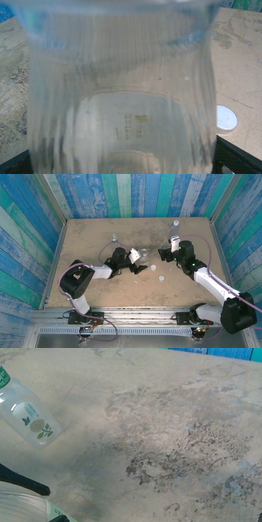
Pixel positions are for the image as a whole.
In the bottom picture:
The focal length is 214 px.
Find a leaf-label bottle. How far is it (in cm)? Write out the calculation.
Location: (22, 406)
Edge pixels: (0, 416), (27, 387)
Size in pixels = √((27 - 0)² + (416 - 387)²) = 40 px
True size ≈ 5.6 cm
Distance from the camera = focal length × true size / size in pixels = 214 × 5.6 / 40 = 30.0 cm
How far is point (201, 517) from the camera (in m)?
0.272
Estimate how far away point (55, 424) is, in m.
0.370
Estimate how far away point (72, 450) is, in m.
0.358
